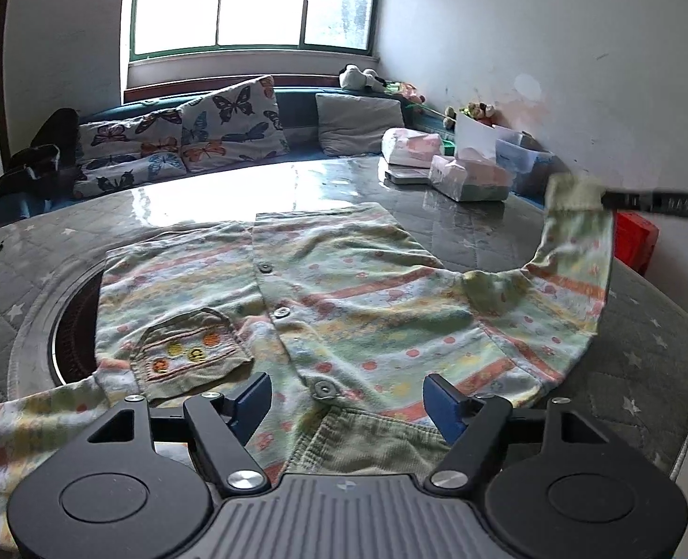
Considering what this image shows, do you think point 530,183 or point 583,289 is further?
point 530,183

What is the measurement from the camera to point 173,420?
0.282ft

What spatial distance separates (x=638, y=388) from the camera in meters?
0.223

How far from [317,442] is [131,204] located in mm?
464

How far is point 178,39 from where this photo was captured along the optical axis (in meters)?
1.996

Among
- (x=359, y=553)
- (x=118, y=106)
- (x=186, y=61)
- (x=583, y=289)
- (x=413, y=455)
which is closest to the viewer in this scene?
(x=359, y=553)

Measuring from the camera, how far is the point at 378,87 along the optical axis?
2193 mm

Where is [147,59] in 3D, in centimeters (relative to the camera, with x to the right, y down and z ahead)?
(-142.8, -161.6, 186.2)

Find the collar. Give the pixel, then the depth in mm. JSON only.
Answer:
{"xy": [369, 444], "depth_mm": 175}

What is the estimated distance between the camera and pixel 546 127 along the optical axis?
63.65 inches

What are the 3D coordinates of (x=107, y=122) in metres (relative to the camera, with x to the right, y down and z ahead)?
(-1.241, -0.841, 1.389)

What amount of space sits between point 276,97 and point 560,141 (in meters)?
1.659

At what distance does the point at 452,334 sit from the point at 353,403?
11.0cm

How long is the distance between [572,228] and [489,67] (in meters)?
2.156

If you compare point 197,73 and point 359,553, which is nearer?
point 359,553

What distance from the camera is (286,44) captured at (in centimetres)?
242.4

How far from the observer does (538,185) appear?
167.6 cm

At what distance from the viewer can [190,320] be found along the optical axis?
10.10 inches
